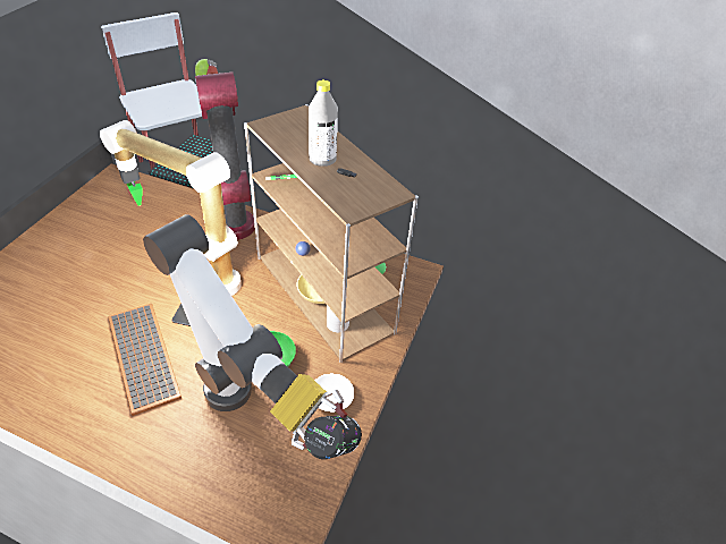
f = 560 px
(1) From the camera's point of view, how much farther is the bottle at pixel column 322, row 126 than the jar at pixel column 331, row 436? Measure in meters.
Solution: 0.25 m
(2) i need the depth for the keyboard at pixel column 143, row 359
Measure in meters.
Solution: 1.52 m
(3) What's the camera depth reading for the spot at column 269, row 173? Measure in meters.
Solution: 1.62 m
(4) The bottle at pixel column 322, row 126 from the spot at column 140, row 145, distance? Measure in meters.
Solution: 0.62 m
